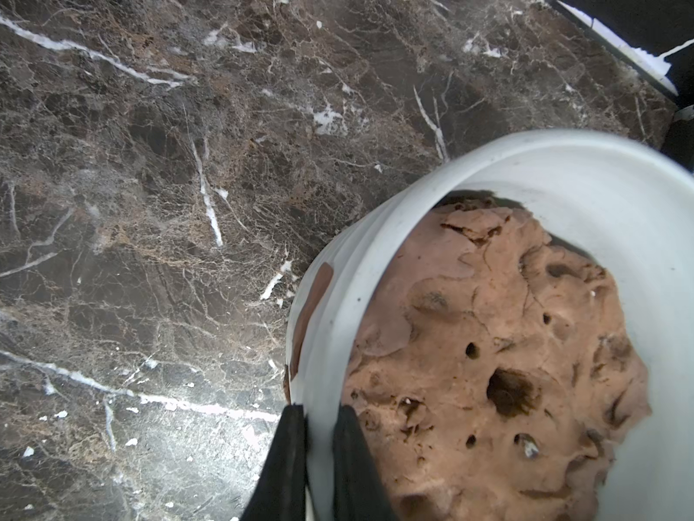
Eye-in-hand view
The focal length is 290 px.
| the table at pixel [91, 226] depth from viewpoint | 207 millimeters |
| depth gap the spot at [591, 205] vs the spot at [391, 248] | 49 millimeters |
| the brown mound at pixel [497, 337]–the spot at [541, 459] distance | 53 millimeters |
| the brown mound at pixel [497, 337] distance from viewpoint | 128 millimeters |
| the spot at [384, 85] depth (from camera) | 281 millimeters |
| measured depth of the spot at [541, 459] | 134 millimeters |
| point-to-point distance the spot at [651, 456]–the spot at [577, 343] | 62 millimeters |
